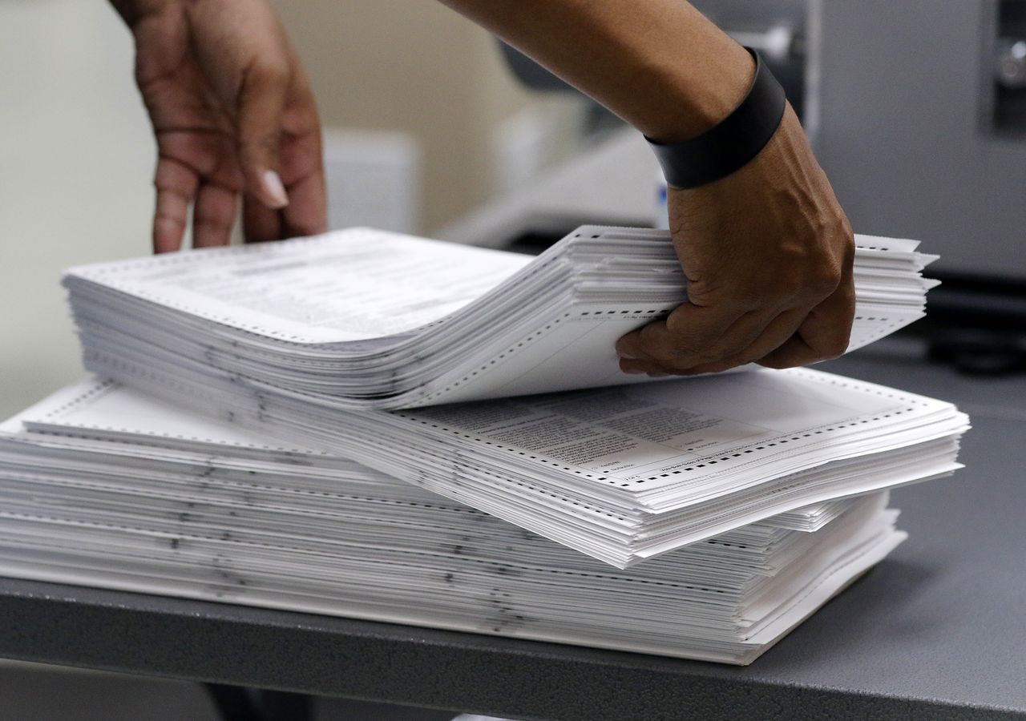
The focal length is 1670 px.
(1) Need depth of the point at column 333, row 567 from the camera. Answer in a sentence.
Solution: Along the camera's viewing axis, the point at column 333, row 567 is 0.822 m out.
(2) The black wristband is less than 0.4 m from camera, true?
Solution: no
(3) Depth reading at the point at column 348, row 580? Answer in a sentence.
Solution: The point at column 348, row 580 has a depth from the camera of 0.820 m.
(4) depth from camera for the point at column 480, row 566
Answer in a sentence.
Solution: Measured from the camera, the point at column 480, row 566 is 0.798 m away.
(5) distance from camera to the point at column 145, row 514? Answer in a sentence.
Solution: Looking through the camera, the point at column 145, row 514 is about 0.847 m away.
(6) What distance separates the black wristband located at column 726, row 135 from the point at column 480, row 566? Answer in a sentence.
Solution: As the crow flies, the black wristband located at column 726, row 135 to the point at column 480, row 566 is 0.235 m.
